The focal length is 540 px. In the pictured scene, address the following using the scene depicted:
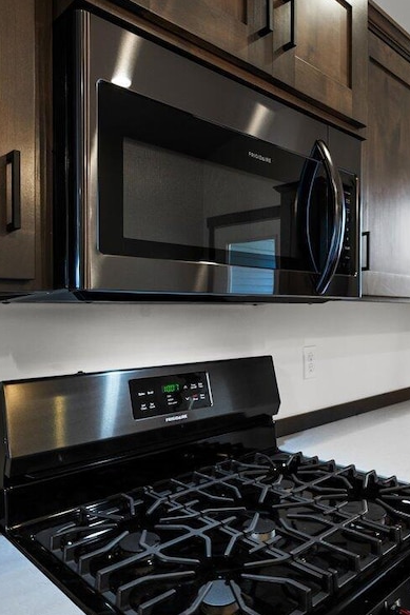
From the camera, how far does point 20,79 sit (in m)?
0.81

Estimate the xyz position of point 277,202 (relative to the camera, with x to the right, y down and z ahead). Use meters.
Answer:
(0.15, -0.22, 1.11)

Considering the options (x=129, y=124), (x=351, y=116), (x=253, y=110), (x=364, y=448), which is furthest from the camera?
(x=364, y=448)

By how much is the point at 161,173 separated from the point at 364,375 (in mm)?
1364

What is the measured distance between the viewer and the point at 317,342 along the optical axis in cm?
179

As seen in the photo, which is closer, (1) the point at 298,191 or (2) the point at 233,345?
(1) the point at 298,191

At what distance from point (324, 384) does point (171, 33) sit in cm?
124

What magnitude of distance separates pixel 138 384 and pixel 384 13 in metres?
1.21

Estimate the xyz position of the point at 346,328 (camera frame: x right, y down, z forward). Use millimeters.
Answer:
(516, 76, 1912)

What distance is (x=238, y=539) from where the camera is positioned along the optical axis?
920 millimetres

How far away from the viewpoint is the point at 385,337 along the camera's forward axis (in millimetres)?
2112

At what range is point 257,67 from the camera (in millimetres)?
1043

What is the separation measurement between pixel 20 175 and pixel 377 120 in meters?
1.07

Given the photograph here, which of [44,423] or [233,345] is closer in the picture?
[44,423]

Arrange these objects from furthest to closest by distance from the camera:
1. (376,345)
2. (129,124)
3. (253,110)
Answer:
(376,345) → (253,110) → (129,124)

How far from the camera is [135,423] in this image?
1.21 meters

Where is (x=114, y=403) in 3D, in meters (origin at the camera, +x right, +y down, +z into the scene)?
(-0.19, 0.21, 1.18)

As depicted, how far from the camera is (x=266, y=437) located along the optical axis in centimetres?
148

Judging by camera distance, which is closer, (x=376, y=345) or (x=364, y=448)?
(x=364, y=448)

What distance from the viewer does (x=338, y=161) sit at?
126 cm

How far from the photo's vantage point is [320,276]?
1.13m

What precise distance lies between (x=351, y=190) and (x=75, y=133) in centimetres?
72

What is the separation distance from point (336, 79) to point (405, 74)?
19.8 inches
